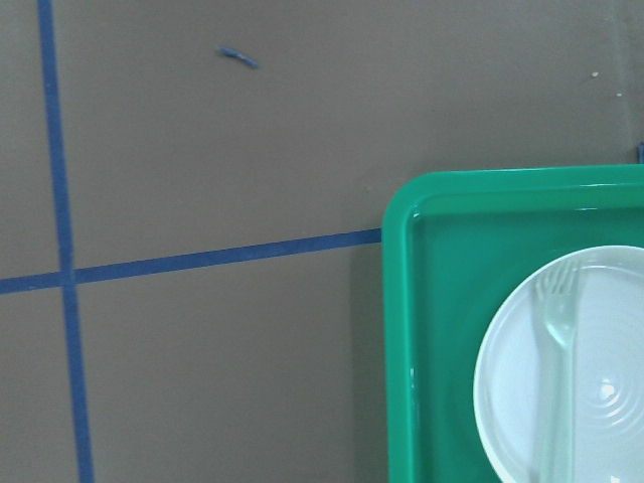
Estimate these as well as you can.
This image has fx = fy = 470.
* **distance from camera to the spot at pixel [17, 48]:** 0.309 m.
* **Euclidean the spot at pixel [220, 39]–the spot at pixel [386, 219]:** 0.165 m.
* **the spot at pixel [509, 94] depth value:** 0.319 m.
